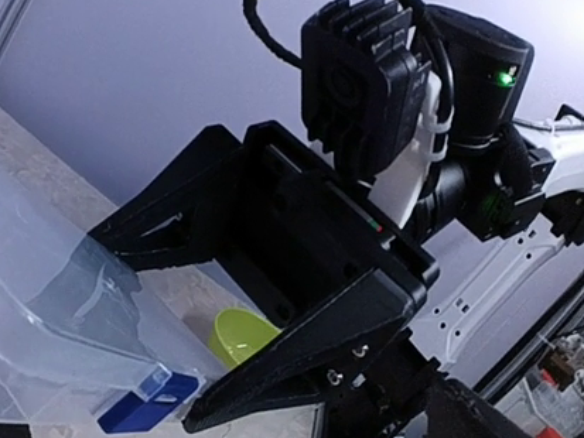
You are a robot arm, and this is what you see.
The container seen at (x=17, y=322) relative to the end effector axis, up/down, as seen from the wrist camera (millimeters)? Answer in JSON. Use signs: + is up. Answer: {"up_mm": 42}
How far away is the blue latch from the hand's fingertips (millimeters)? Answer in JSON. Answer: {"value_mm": 19}
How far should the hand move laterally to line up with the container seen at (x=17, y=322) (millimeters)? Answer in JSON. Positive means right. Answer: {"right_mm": -28}
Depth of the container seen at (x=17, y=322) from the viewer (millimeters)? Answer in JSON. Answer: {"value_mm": 60}
